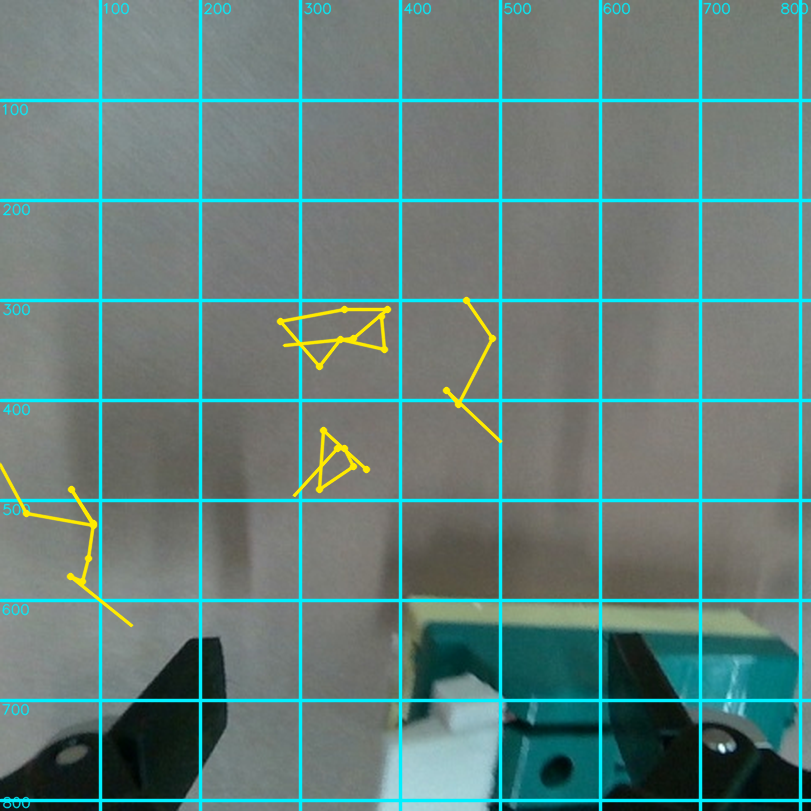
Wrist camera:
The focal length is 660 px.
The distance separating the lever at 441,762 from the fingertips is 1 in.
